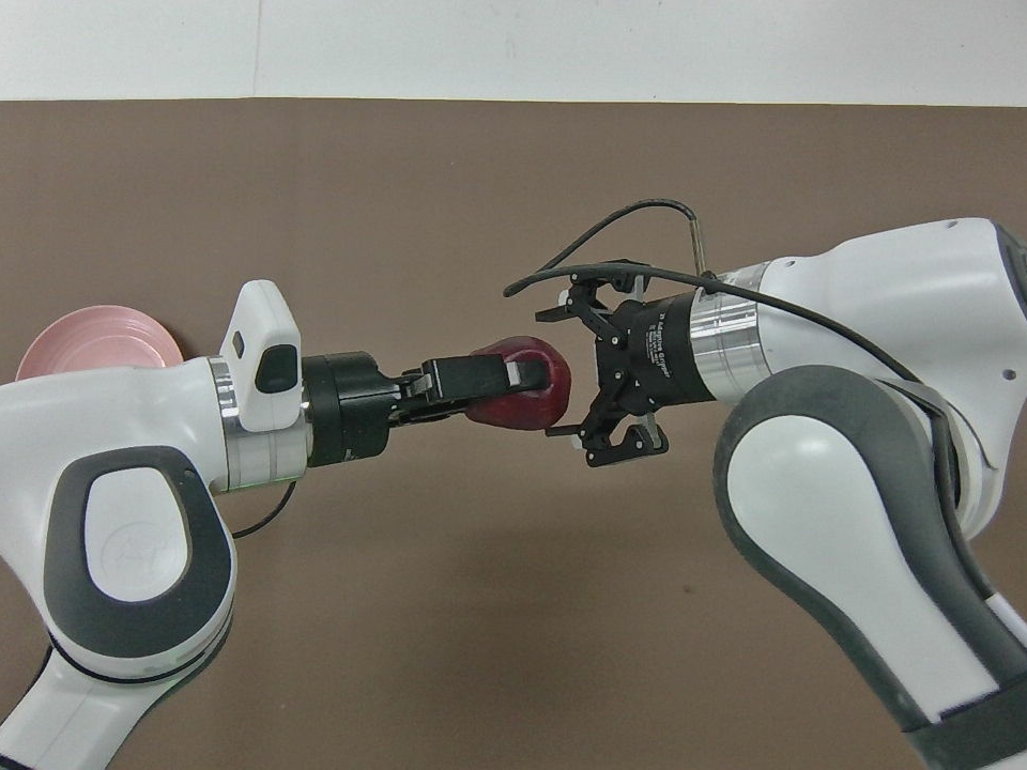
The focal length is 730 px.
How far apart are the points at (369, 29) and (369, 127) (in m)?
0.134
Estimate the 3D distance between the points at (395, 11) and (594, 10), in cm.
25.9
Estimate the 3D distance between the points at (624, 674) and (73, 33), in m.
1.051
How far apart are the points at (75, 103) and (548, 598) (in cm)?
85.7
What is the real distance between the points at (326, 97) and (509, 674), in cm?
73.8
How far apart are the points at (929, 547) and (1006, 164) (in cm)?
83.4
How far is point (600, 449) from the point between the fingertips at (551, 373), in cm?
8.7
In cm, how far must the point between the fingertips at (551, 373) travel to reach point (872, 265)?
28.4
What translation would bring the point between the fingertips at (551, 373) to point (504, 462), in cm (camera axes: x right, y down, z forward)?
-6.0, 10.1, 26.2
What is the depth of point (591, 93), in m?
0.937
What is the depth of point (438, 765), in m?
0.820
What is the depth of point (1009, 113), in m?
0.935
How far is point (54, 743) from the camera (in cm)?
42.6
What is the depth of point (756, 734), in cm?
82.7
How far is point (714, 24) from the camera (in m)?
0.958
